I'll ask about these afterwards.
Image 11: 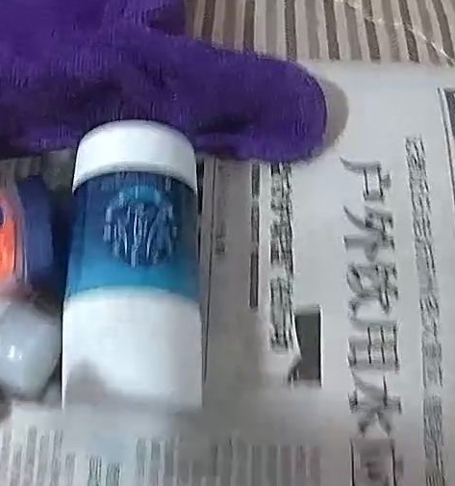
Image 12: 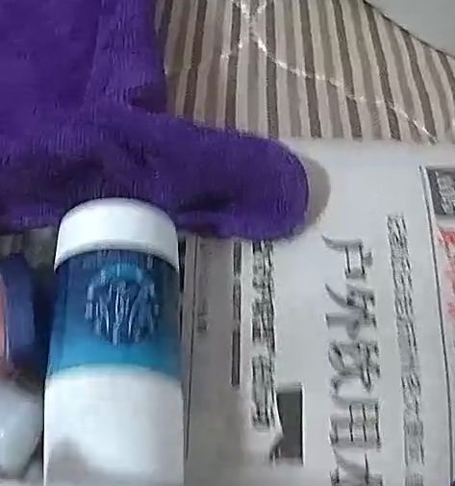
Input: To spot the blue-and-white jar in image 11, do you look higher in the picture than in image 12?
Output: yes
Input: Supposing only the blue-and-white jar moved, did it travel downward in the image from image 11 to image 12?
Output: yes
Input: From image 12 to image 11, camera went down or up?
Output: down
